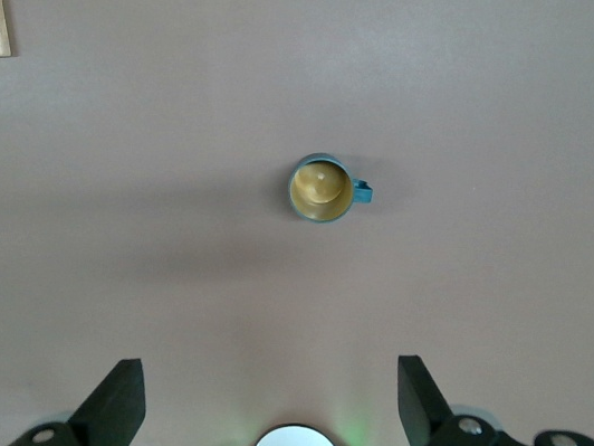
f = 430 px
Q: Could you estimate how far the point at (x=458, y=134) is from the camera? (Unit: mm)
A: around 598 mm
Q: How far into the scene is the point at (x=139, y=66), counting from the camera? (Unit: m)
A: around 0.597 m
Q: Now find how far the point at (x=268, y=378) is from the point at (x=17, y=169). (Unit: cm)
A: around 50.8 cm
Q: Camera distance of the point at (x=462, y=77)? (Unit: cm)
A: around 57.8 cm
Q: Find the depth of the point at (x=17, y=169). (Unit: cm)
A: around 64.5 cm
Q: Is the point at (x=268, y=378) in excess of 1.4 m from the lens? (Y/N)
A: N
